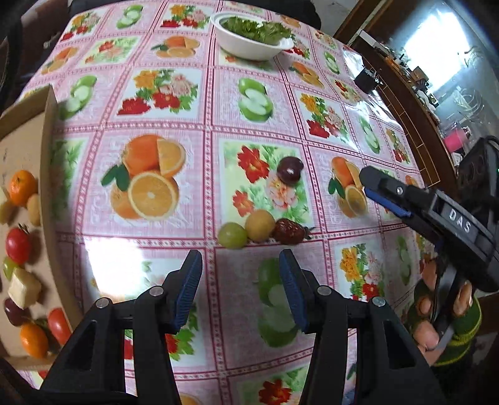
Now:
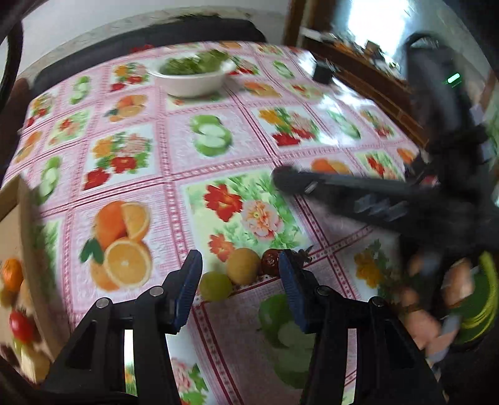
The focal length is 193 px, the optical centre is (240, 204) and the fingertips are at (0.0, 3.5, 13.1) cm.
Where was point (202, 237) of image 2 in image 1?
[229, 190]
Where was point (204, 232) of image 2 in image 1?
[231, 186]
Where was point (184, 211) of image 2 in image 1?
[217, 162]
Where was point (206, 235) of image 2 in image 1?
[233, 190]
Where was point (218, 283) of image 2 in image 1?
[234, 233]
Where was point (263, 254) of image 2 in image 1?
[277, 220]
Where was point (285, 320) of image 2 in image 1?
[278, 282]
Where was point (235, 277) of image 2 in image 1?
[253, 232]
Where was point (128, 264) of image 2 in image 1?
[153, 197]
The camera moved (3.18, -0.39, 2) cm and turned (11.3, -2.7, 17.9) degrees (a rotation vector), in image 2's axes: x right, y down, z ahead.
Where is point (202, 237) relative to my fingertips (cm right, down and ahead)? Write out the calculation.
Same point in image 1: (229, 190)
Lens distortion: small
Without the rotation = (229, 190) rotated by (-11.3, 2.7, -17.9) degrees = (240, 230)
Disparity in x = 240 - 202 = 38 px
Pixels from centre = 240 - 240 = 0 px
Depth = (focal length * move right - pixels from centre * move ahead) / disparity = (193 * 3.18 - 0 * 2) / 38 = (613.74 - 0) / 38 = 613.74 / 38 = 16.2 cm
Right of the camera = (x - centre x) * depth / focal length = (202 - 240) * 16.2 / 193 = -3.2 cm
Down from the camera = (y - centre y) * depth / focal length = (237 - 204) * 16.2 / 193 = 2.8 cm
Offset = (right, down, depth) - fingertips = (-3.2, 2.8, 16.2) - (0.0, 3.5, 13.1) = (-3.2, -0.7, 3.1) cm
Between the fingers? no
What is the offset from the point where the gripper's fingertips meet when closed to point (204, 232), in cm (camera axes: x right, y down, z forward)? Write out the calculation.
Same point in image 1: (231, 186)
Lens distortion: small
Without the rotation = (231, 186) rotated by (-11.3, 2.7, -17.9) degrees = (241, 226)
Disparity in x = 241 - 204 = 37 px
Pixels from centre = 241 - 240 = 1 px
Depth = (focal length * move right - pixels from centre * move ahead) / disparity = (193 * 3.18 - 1 * 2) / 37 = (613.74 - 2) / 37 = 611.74 / 37 = 16.5 cm
Right of the camera: about -3.2 cm
Down from the camera: about 2.5 cm
Offset = (right, down, depth) - fingertips = (-3.2, 2.5, 16.5) - (0.0, 3.5, 13.1) = (-3.2, -1.0, 3.4) cm
Between the fingers? no
